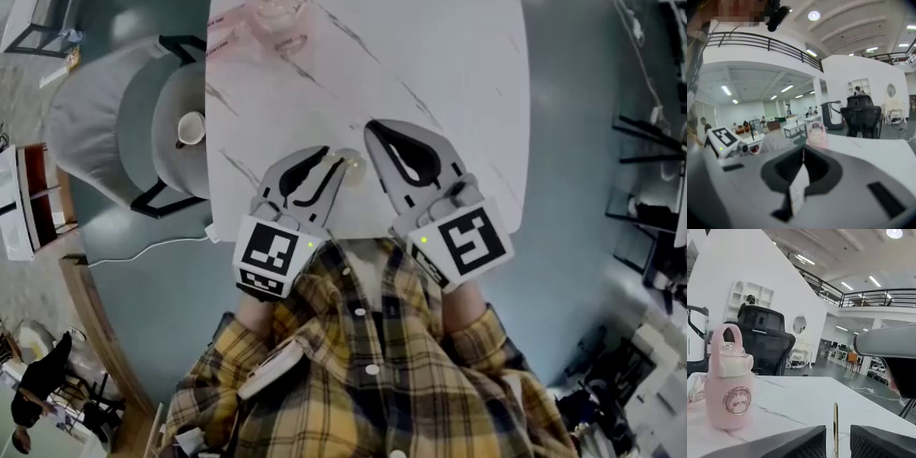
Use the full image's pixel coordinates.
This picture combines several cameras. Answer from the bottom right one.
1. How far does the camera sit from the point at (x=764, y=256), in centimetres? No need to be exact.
It's roughly 304 centimetres from the lens.
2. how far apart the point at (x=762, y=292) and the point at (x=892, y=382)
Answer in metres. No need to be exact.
approx 3.43 metres
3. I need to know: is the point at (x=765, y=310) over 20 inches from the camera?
Yes
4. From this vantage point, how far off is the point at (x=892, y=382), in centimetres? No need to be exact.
The depth is 13 centimetres.
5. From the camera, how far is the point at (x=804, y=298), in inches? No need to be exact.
Approximately 149 inches.
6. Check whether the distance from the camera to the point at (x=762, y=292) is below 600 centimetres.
Yes
